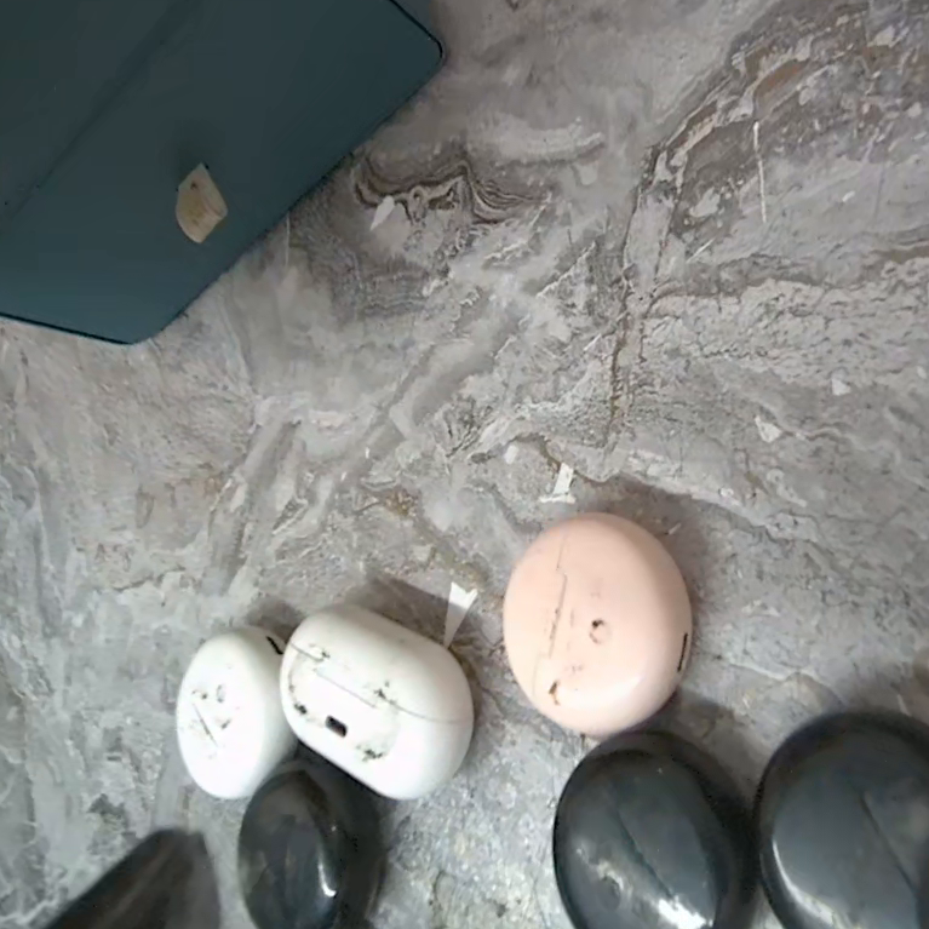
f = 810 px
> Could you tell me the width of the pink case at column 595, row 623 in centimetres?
4.9 centimeters
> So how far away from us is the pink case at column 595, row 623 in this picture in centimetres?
19.4 centimeters
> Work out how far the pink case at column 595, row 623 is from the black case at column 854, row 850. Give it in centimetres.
7.0 centimeters
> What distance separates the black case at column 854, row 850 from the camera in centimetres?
15.6 centimeters
